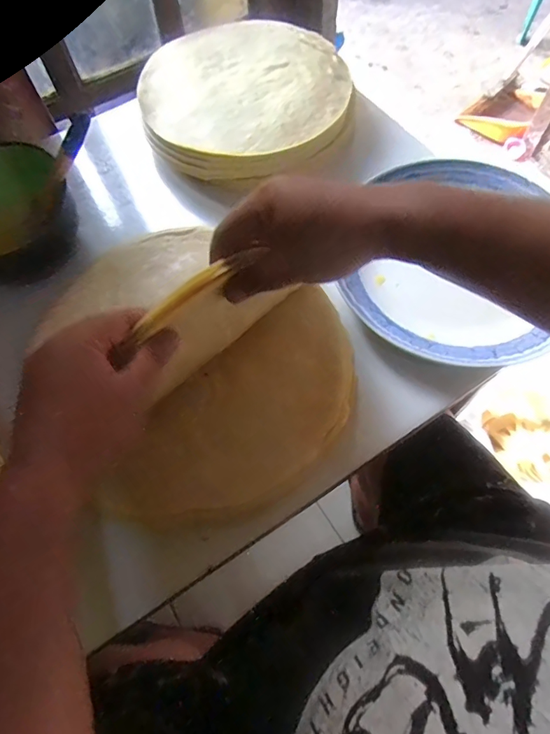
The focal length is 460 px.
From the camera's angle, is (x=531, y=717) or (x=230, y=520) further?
(x=230, y=520)

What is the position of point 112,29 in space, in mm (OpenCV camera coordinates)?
(-236, -488, 664)

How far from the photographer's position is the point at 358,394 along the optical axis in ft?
1.446

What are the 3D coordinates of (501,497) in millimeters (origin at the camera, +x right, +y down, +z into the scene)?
(245, 141, 497)

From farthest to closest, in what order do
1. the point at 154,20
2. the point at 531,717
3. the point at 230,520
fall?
1. the point at 154,20
2. the point at 230,520
3. the point at 531,717

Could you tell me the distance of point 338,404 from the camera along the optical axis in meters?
0.426

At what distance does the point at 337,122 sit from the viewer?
52.8 cm

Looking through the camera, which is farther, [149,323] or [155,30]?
[155,30]

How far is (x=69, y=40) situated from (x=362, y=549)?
2.581ft

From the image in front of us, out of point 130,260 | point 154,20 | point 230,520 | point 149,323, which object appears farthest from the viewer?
point 154,20

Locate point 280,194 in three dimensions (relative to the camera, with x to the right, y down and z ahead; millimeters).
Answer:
(3, -110, 292)

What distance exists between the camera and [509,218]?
0.269 m

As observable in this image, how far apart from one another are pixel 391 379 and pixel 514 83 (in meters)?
1.961

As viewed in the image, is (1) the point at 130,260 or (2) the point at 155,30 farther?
(2) the point at 155,30

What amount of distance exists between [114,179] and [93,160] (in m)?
0.042

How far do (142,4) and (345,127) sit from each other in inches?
14.82

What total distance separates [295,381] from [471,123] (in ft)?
5.812

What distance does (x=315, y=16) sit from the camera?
715 mm

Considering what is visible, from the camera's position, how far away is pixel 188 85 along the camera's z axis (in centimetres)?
57.1

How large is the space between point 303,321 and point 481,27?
8.130 ft

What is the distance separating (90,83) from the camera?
27.40 inches

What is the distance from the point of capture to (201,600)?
1.004 m

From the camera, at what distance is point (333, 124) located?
1.708 ft
